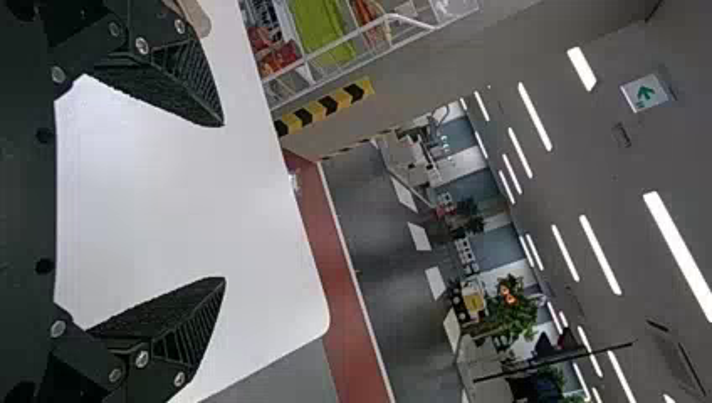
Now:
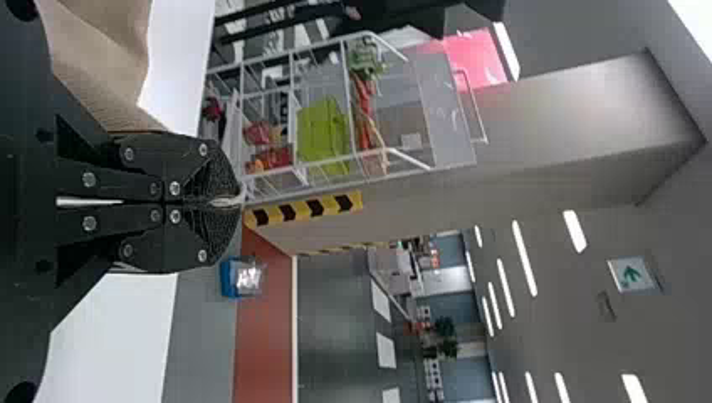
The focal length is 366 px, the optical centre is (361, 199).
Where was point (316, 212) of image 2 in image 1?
[331, 109]
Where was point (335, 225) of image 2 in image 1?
[350, 118]
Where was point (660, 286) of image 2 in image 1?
[675, 97]
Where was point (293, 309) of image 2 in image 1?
[331, 210]
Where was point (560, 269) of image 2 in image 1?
[572, 116]
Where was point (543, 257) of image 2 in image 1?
[553, 110]
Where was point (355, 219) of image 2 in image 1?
[368, 106]
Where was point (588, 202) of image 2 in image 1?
[594, 28]
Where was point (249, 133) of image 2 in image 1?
[251, 41]
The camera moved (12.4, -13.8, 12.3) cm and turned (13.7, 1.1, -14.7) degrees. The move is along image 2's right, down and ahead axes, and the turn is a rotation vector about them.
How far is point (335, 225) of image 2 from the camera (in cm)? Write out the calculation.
Same point in image 1: (350, 118)
Lens distortion: small
Without the rotation = (350, 118) rotated by (-13.7, -1.1, 14.7) degrees = (353, 205)
Parallax in y = 205 - 225 = -20 px
Pixels from centre = 205 - 199 = 6 px
Depth = (focal length · move down - pixels from centre · move ahead) / parallax = (366 · (-13.8) - 6 · 12.3) / (-20) = (-5050.8 - 73.8) / (-20) = -5124.6 / (-20) = 256.2 cm
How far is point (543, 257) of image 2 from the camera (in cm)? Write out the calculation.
Same point in image 1: (553, 110)
Lens distortion: small
Without the rotation = (553, 110) rotated by (-13.7, -1.1, 14.7) degrees = (547, 248)
Parallax in y = 248 - 257 = -9 px, too small to triangulate
Depth by eye ≈ 522.9 cm
